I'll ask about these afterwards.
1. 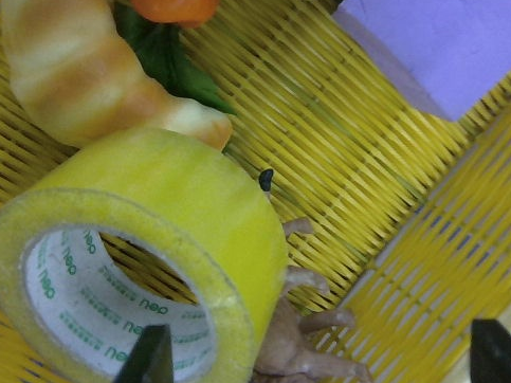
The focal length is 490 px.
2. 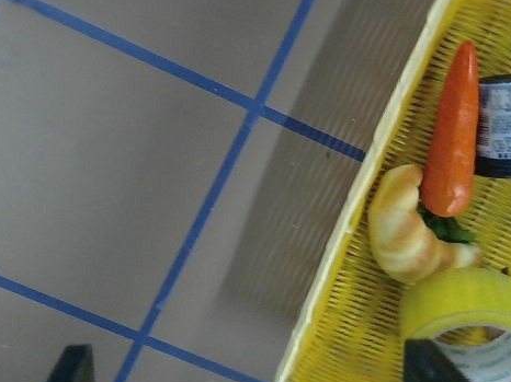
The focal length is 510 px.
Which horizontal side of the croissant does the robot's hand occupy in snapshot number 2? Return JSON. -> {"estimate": "left"}
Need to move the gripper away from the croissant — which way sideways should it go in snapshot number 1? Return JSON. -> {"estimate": "right"}
